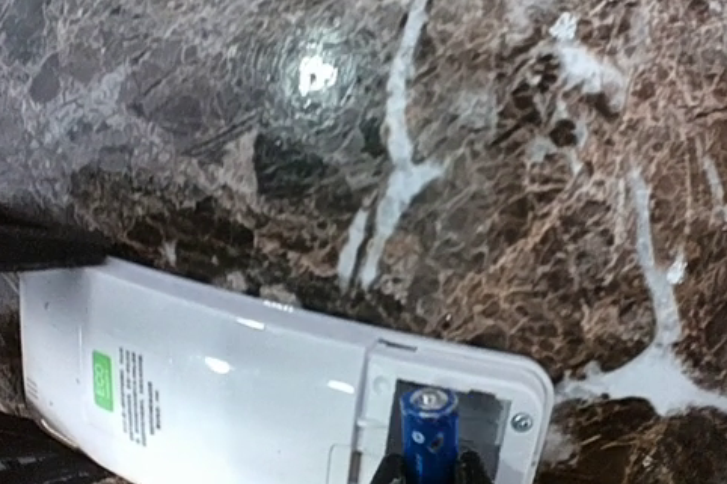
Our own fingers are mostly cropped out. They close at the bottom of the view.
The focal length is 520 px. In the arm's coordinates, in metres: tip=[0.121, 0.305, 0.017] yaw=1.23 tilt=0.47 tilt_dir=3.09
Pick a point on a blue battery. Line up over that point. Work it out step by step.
Blue battery: at (429, 410)
Spot straight below the gripper: (431, 474)
Offset right in the image ≈ 0.001 m
Offset up in the image ≈ 0.017 m
Image right, in the arm's axes = (cos(yaw), sin(yaw)) = (cos(1.23), sin(1.23)) = (0.334, 0.942)
Image up, in the arm's axes = (-sin(yaw), cos(yaw)) = (-0.942, 0.334)
Move = offset right × image right + offset up × image up = 0.001 × (0.334, 0.942) + 0.017 × (-0.942, 0.334) = (-0.016, 0.007) m
New position = tip + move = (0.121, 0.305) + (-0.016, 0.007) = (0.105, 0.312) m
Length of the move = √((-0.016)² + 0.007²) = 0.017 m
Lined up already (within 0.02 m)? 0.017 < 0.02, so yes
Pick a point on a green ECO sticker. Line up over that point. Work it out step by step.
Green ECO sticker: at (100, 361)
Spot straight below the gripper: (431, 474)
Offset right in the image ≈ -0.078 m
Offset up in the image ≈ 0.018 m
Image right, in the arm's axes = (cos(yaw), sin(yaw)) = (cos(1.23), sin(1.23)) = (0.334, 0.942)
Image up, in the arm's axes = (-sin(yaw), cos(yaw)) = (-0.942, 0.334)
Move = offset right × image right + offset up × image up = -0.078 × (0.334, 0.942) + 0.018 × (-0.942, 0.334) = (-0.043, -0.067) m
New position = tip + move = (0.121, 0.305) + (-0.043, -0.067) = (0.078, 0.238) m
Length of the move = √((-0.043)² + (-0.067)²) = 0.080 m
Lined up already (within 0.02 m)? 0.080 ≥ 0.02, so no
